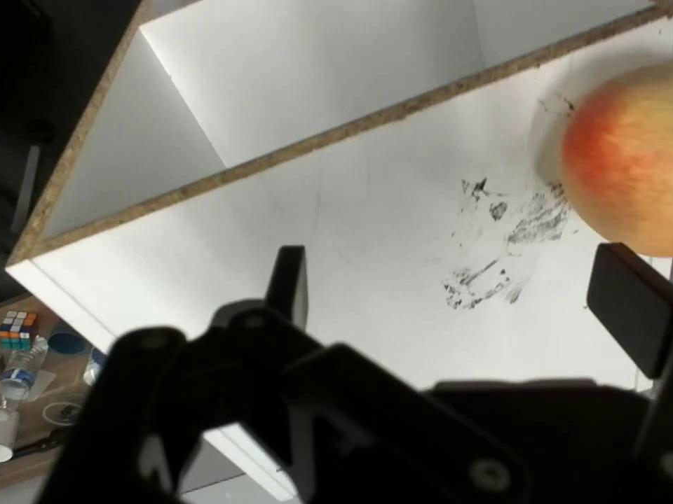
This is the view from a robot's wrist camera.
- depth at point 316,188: 22.9 cm
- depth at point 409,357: 31.6 cm
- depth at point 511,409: 8.7 cm
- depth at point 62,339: 105.8 cm
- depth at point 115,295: 25.4 cm
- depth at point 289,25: 44.7 cm
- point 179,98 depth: 46.8 cm
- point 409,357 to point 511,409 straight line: 23.2 cm
